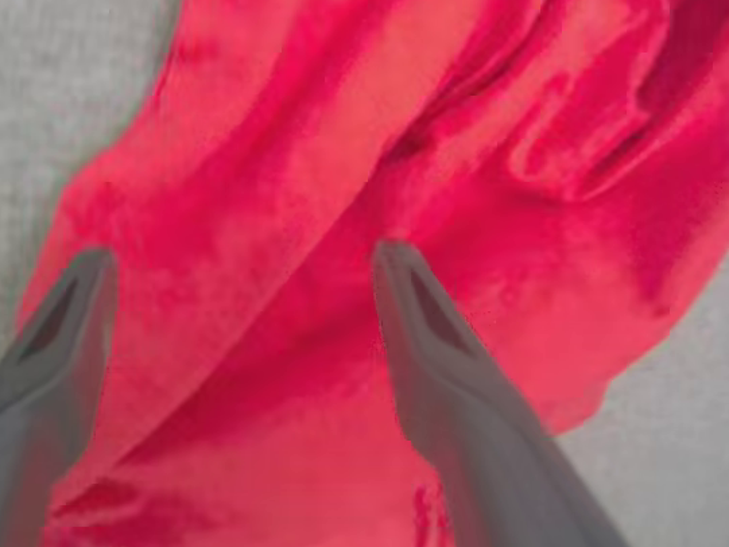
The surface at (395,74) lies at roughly 14.7 cm from the camera.
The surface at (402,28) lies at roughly 14.8 cm from the camera.
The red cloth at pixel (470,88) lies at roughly 16.1 cm from the camera.
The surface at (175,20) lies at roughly 14.4 cm from the camera.
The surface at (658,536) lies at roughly 24.6 cm from the camera.
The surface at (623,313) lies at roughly 18.6 cm from the camera.
